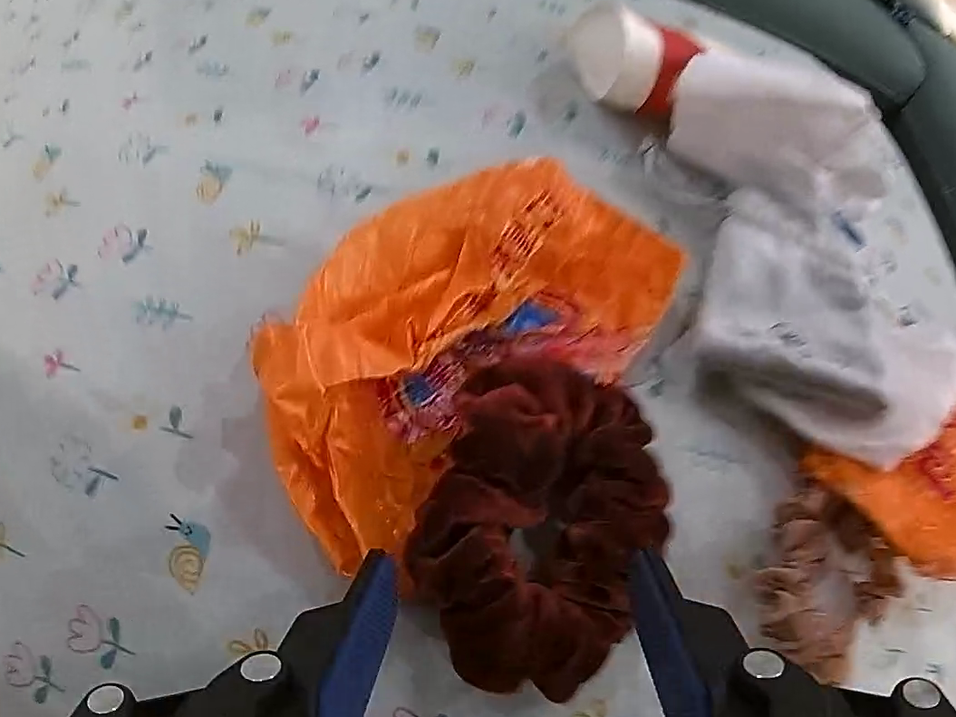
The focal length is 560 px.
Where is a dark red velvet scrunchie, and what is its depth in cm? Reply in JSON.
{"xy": [551, 447], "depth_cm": 13.8}
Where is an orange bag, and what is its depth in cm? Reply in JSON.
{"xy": [510, 258], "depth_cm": 16.7}
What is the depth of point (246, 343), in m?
0.162
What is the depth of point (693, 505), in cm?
17.6
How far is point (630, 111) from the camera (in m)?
0.233
